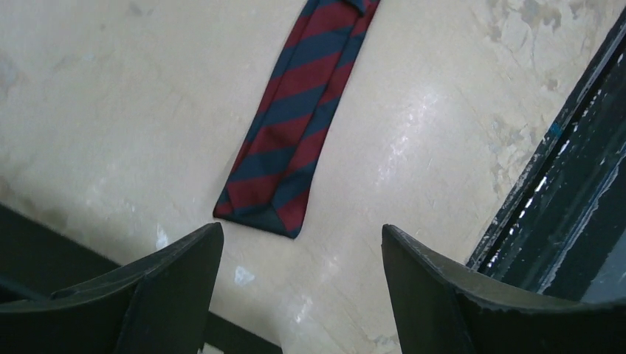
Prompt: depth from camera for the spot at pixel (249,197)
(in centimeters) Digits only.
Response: 24.4

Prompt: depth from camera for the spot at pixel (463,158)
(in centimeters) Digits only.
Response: 30.8

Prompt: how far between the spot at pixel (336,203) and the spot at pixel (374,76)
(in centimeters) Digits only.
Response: 12.0

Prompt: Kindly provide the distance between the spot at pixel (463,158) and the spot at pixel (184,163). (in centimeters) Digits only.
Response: 25.6

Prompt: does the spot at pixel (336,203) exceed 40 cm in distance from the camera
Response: no

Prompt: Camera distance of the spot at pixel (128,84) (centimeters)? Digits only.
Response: 25.1

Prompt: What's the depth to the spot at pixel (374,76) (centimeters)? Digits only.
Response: 28.7

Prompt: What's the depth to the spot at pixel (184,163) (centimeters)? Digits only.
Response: 26.2

